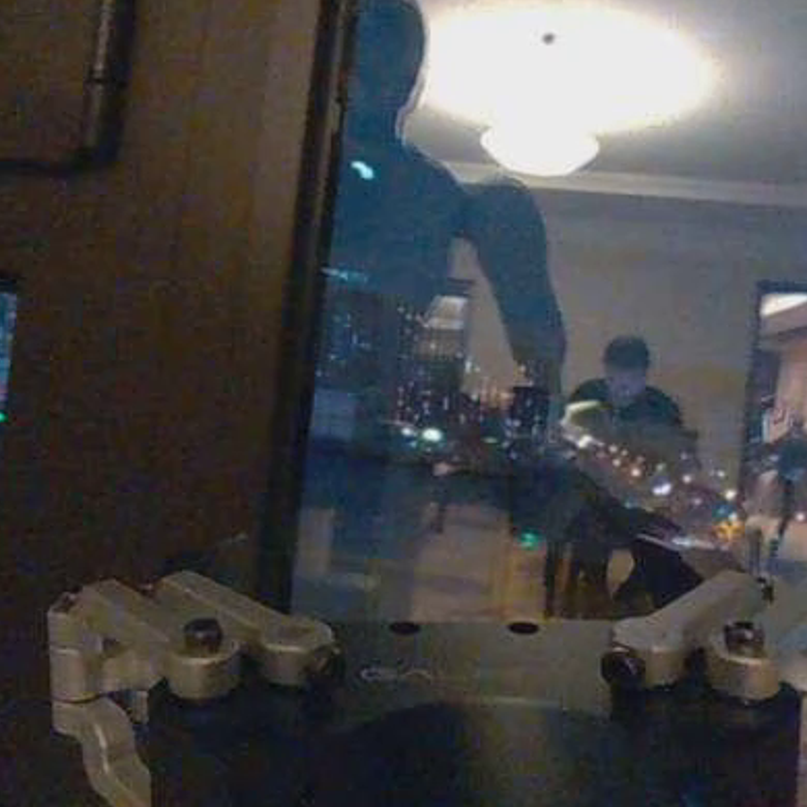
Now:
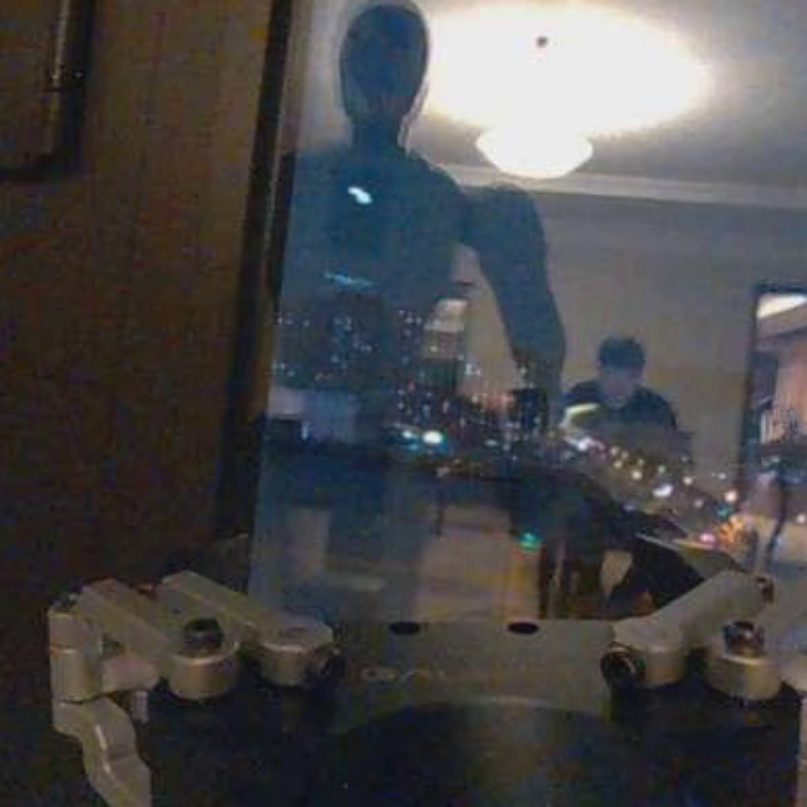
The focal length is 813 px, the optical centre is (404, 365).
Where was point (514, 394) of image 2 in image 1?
moved
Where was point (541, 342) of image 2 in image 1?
moved
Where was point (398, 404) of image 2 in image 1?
moved
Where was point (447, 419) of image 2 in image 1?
moved
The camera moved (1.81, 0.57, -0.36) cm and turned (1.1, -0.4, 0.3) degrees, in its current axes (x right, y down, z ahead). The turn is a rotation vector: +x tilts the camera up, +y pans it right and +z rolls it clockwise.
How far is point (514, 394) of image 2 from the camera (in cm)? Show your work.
In image 1: it moved, so can't triangulate
Depth: about 22.9 cm
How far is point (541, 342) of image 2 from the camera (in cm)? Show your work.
In image 1: it moved, so can't triangulate
Depth: about 22.2 cm
